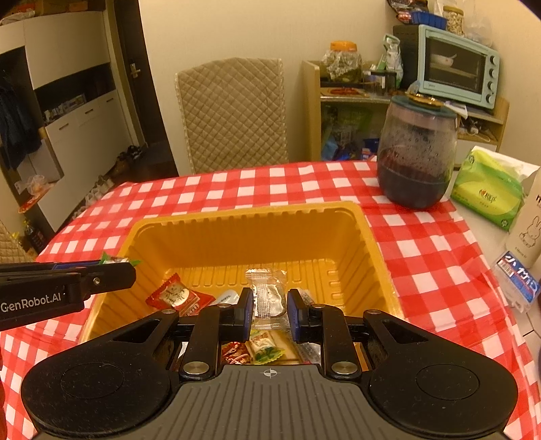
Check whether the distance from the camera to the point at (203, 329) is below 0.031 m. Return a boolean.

False

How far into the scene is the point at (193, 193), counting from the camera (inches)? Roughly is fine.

It's roughly 18 in from the lens.

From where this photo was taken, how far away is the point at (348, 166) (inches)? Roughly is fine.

Depth: 18 in.

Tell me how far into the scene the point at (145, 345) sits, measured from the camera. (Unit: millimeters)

Looks like 63 mm.

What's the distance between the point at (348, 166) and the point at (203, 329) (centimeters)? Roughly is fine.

Somewhere around 45 cm.

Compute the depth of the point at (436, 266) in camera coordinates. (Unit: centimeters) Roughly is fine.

Roughly 27 cm.

